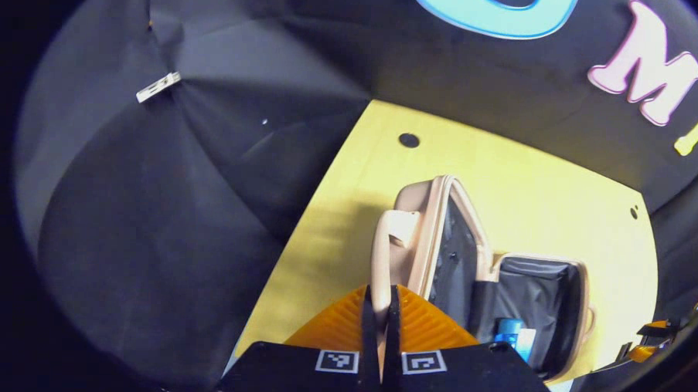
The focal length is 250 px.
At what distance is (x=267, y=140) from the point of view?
1.995 feet

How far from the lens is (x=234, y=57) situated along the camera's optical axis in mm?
416

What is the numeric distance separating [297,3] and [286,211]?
60.7cm

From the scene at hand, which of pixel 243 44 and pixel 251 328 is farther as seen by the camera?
pixel 243 44

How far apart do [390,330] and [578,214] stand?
644 mm

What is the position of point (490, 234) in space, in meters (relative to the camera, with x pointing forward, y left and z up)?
(0.413, -0.267, -0.089)

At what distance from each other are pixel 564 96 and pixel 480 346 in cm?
56.1

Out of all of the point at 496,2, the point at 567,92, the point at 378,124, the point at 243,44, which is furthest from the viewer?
the point at 378,124

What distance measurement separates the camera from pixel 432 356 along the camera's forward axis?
65 mm

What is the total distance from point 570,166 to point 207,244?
104.5cm

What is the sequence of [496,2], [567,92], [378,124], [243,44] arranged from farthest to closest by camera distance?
[378,124] → [243,44] → [567,92] → [496,2]

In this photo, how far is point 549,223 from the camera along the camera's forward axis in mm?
417

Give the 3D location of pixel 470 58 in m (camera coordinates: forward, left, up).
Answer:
(0.359, -0.224, 0.297)

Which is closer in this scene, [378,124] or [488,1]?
[488,1]

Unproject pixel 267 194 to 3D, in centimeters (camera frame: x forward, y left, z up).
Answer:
(64.6, 22.3, 0.0)

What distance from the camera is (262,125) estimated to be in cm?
58.1

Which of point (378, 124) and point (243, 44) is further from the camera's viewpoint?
point (378, 124)

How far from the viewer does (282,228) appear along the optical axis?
73.0 centimetres

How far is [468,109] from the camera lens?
50.7 cm

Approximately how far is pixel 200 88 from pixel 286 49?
0.21 m

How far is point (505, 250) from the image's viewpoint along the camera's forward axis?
15.39 inches

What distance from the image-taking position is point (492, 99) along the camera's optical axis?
44.1 cm

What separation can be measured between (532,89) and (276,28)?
1.874 feet
